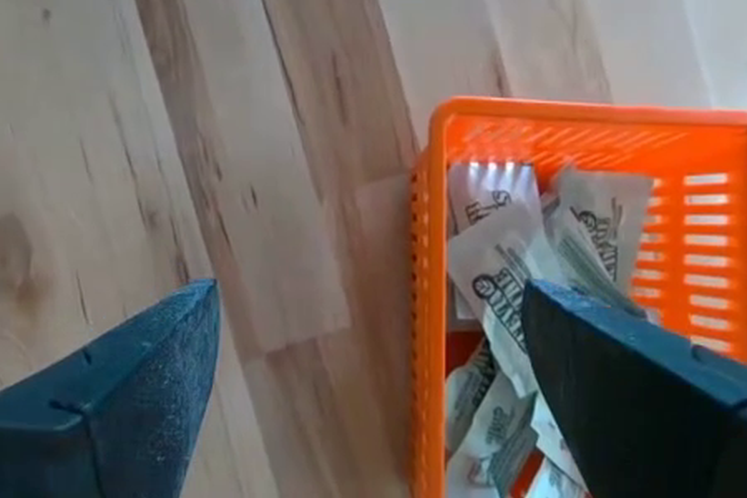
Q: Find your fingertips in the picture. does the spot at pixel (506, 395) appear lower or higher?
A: The spot at pixel (506, 395) is lower in the picture.
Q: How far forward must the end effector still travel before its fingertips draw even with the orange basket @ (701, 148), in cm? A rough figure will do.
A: Approx. 8 cm.
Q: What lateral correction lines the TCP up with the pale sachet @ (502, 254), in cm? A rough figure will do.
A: About 5 cm to the right, I think.
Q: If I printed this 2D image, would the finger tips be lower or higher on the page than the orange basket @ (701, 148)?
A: The finger tips are lower in the 2D image.
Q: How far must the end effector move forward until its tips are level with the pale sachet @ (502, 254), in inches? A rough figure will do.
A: 3 in in the pointing direction.
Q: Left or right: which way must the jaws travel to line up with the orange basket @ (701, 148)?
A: Right.
